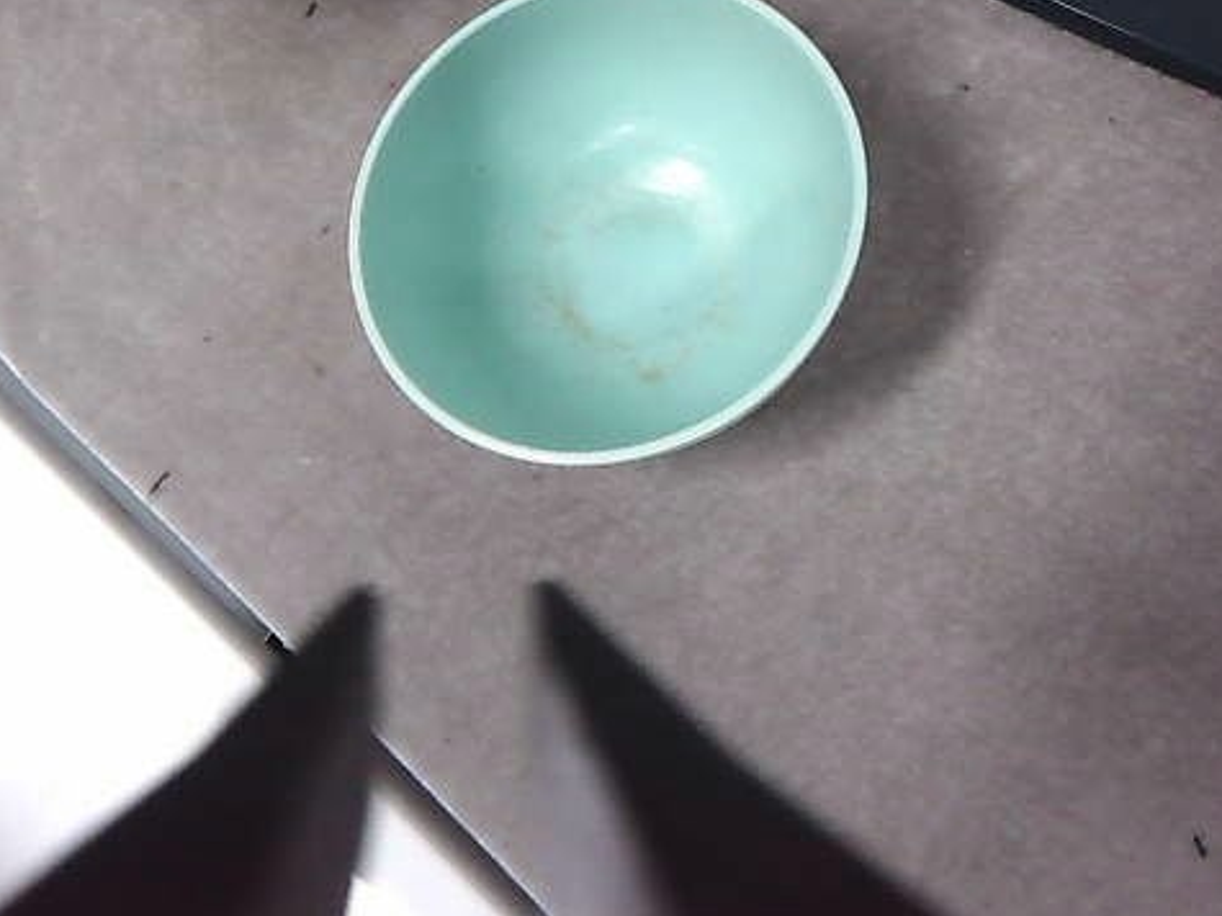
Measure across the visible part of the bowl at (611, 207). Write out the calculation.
Actual span ≈ 12.1 cm
Opposite edges: (351, 216), (863, 216)
Apparent span = 863 - 351 = 512 px
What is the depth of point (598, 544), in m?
0.300
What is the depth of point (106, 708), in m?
0.332
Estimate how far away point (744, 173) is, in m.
0.293
